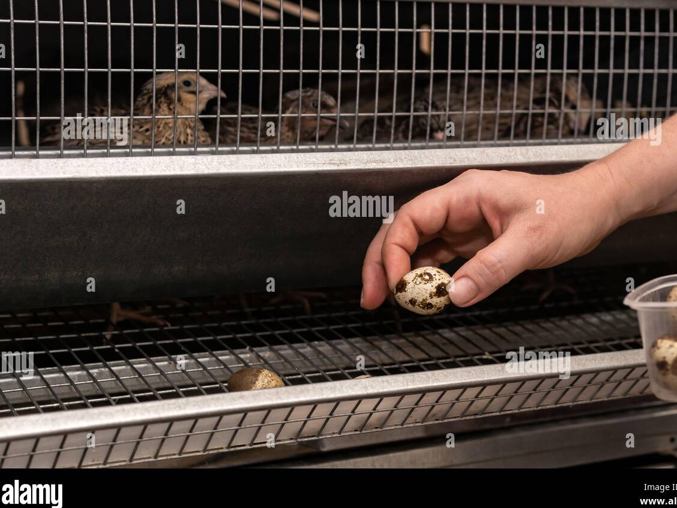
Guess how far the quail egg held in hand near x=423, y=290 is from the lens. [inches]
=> 26.9 in.
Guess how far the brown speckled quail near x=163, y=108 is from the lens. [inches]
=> 32.6 in.
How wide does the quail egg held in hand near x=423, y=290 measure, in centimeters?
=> 2.6 cm, roughly.
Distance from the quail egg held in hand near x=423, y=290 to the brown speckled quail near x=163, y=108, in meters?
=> I get 0.246 m.
